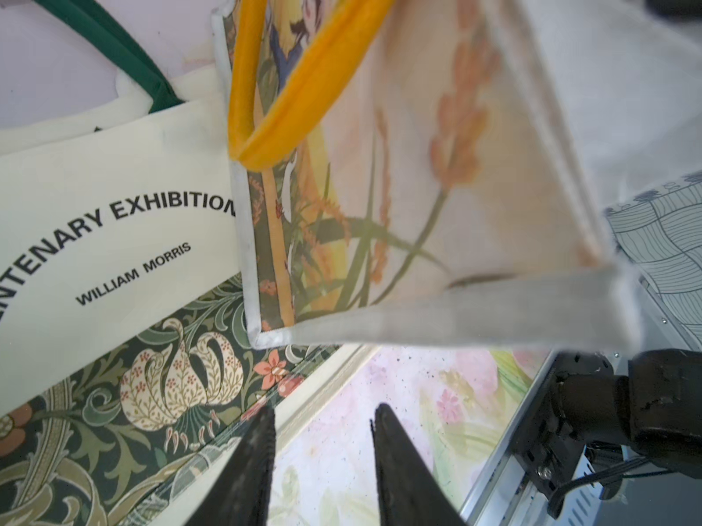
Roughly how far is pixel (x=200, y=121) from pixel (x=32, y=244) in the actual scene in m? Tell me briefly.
Roughly 0.155 m in a straight line.
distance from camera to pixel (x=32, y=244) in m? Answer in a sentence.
I'd say 0.183 m.
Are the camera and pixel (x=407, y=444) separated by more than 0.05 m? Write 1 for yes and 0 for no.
1
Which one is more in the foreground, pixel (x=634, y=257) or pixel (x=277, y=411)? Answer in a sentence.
Pixel (x=277, y=411) sits closer.
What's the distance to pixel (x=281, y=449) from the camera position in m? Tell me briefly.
About 0.239 m from the camera.
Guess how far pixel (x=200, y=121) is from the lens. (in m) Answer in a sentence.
Pixel (x=200, y=121) sits about 0.258 m away.
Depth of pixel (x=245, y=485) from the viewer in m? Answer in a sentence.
The depth is 0.064 m.
